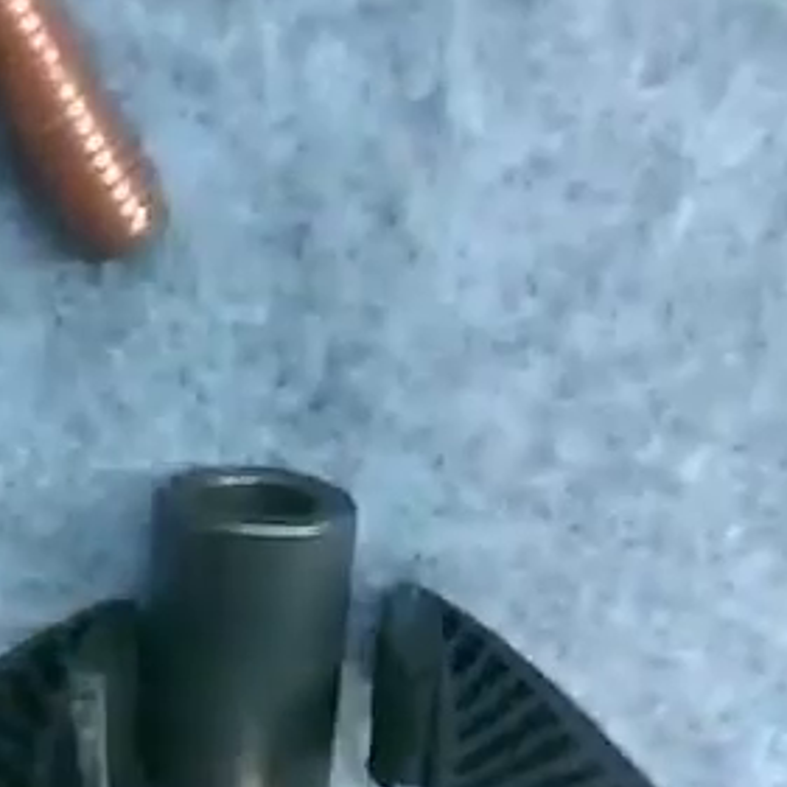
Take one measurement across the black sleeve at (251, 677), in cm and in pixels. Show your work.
Real span ≈ 1.8 cm
Endpoints: (139, 665), (339, 688)
Span in the image = √((339 − 139)² + (688 − 665)²) = 201 px
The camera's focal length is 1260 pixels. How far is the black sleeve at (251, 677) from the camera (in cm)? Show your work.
Depth = focal length × real span ÷ span in the image = 1260 × 1.8 ÷ 201 = 11.3 cm
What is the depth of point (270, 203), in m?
0.108
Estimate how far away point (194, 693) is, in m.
0.108
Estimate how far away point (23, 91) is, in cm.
10.0
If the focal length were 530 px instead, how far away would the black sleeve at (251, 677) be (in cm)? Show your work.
Depth = focal length × real span ÷ span in the image = 530 × 1.8 ÷ 201 = 4.7 cm
